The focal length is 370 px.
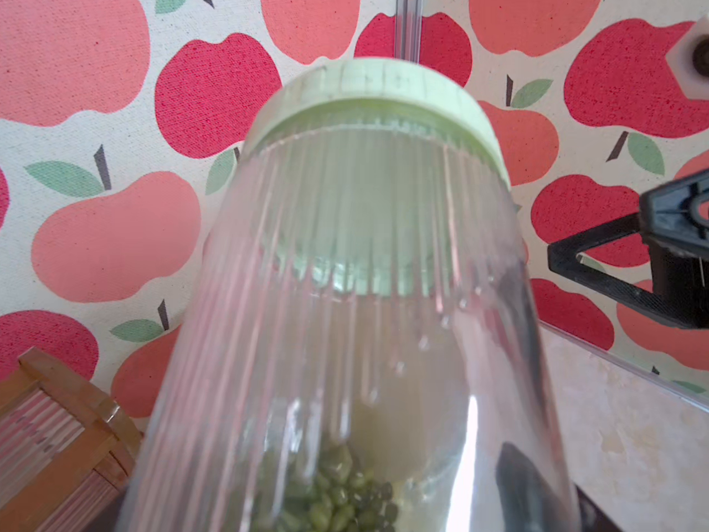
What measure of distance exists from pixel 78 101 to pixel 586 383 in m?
0.760

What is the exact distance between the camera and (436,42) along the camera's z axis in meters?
0.649

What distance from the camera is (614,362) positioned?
65.3cm

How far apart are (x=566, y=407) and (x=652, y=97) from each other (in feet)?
1.389

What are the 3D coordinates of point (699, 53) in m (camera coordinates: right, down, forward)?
(0.166, -0.096, 0.176)

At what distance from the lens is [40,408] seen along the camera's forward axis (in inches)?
9.97

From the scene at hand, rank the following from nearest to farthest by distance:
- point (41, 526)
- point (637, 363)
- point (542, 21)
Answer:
point (41, 526) < point (542, 21) < point (637, 363)

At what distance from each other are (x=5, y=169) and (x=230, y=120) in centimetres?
24.3

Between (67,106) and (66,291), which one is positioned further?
(66,291)

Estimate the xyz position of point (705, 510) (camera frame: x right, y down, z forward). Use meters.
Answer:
(0.420, 0.272, 0.468)

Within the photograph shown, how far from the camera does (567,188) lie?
61.5cm

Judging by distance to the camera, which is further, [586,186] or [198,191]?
[586,186]

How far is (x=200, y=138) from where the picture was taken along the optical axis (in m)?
0.468

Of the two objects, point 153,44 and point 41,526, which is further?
point 153,44

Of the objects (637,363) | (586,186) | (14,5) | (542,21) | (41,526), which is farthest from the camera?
(637,363)

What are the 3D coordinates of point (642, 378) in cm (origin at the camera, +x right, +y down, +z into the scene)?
(45.9, 16.5, 61.1)

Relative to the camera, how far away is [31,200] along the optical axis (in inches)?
13.99

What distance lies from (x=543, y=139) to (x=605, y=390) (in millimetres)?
382

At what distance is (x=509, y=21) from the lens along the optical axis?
0.558 meters

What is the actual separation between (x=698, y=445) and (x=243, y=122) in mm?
749

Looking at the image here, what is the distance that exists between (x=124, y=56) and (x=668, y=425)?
0.824 meters

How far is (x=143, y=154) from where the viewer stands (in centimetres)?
42.3

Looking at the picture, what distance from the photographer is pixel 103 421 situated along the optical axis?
230 mm
